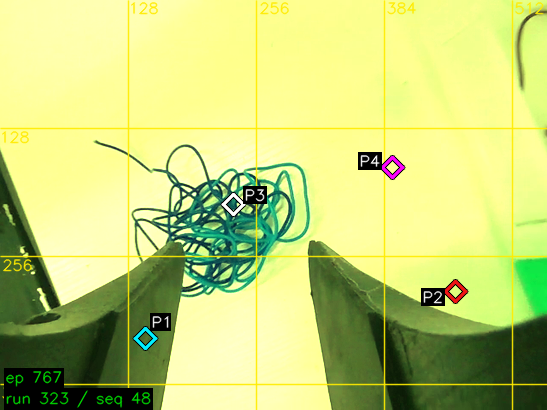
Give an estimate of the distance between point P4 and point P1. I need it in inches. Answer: 6.5
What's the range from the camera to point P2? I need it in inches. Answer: 8.1
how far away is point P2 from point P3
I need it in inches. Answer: 5.2
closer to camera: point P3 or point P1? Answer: point P1
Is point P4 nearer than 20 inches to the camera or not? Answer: yes
